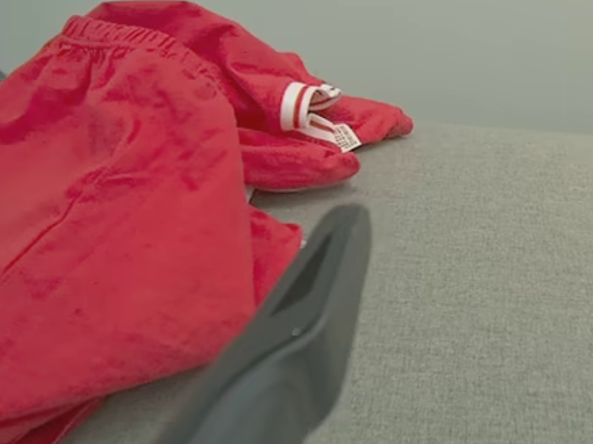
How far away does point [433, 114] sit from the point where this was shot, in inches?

34.5

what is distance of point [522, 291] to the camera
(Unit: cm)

32.2

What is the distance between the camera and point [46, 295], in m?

0.266

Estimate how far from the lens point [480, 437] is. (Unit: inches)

10.1

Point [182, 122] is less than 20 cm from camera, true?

no

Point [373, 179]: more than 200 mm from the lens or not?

yes

